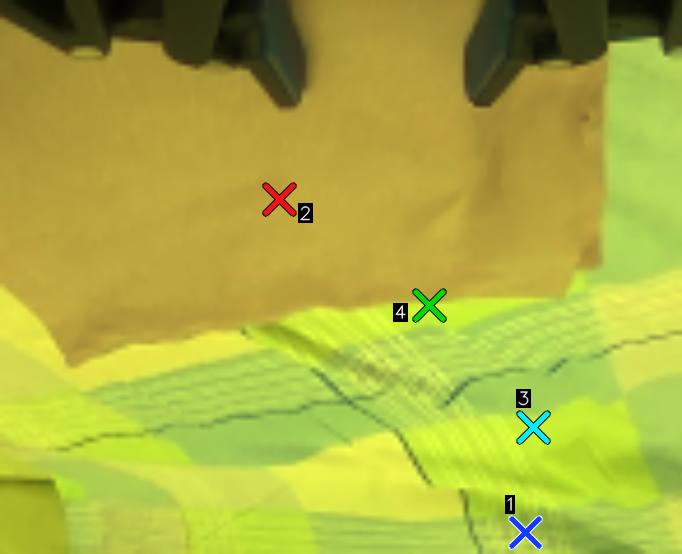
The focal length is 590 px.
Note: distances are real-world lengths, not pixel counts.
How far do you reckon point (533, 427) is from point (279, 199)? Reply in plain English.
The direct distance between point (533, 427) and point (279, 199) works out to 28.5 centimetres.
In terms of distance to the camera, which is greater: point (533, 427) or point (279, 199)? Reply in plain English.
Out of point (533, 427) and point (279, 199), the one further from the camera is point (533, 427).
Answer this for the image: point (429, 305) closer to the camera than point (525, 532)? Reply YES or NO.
YES.
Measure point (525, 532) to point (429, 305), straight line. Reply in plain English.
The estimated distance from point (429, 305) to point (525, 532) is 27.9 centimetres.
